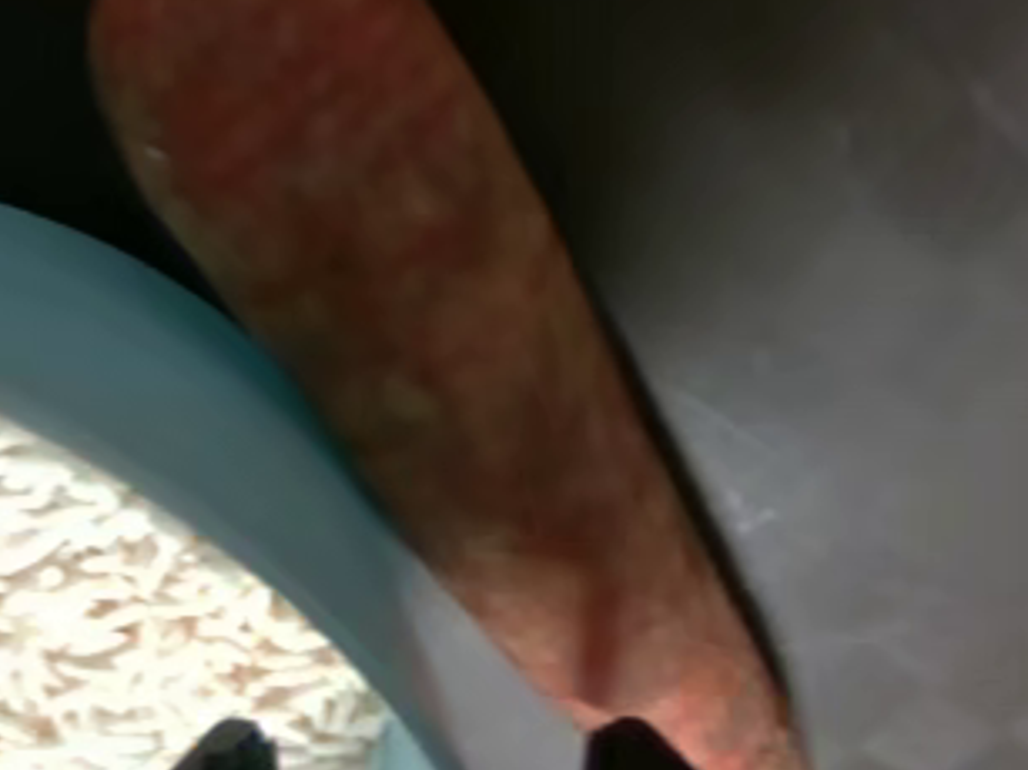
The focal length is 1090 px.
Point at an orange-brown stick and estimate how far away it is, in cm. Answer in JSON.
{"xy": [326, 169], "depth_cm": 7.5}
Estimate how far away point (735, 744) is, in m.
0.11
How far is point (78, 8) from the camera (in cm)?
9.2
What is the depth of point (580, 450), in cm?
9.0
